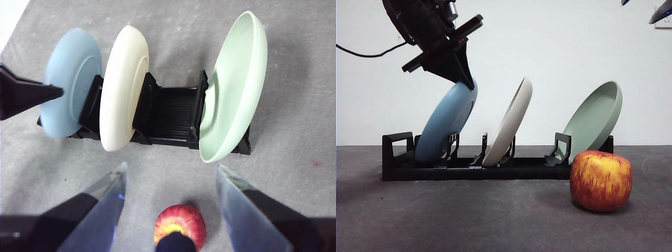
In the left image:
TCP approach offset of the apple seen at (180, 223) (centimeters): 13.0
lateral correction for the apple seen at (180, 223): right
